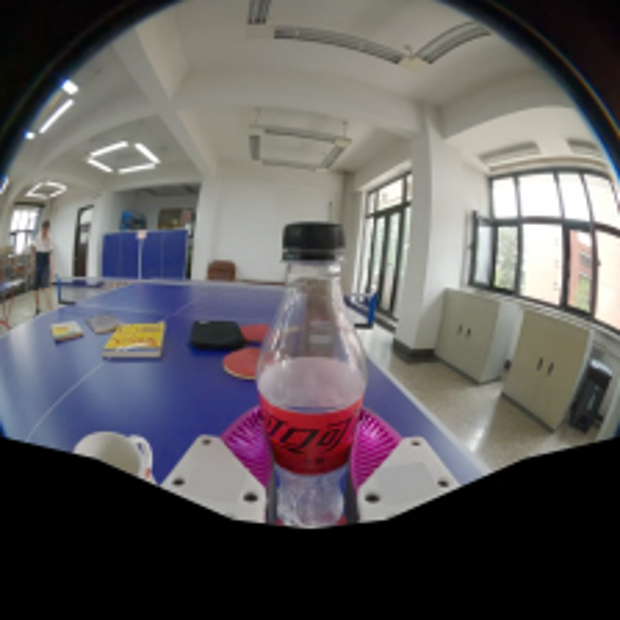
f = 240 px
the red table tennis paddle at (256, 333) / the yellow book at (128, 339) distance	429 millimeters
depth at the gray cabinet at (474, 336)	2213 millimeters
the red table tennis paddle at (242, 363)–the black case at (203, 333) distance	234 millimeters
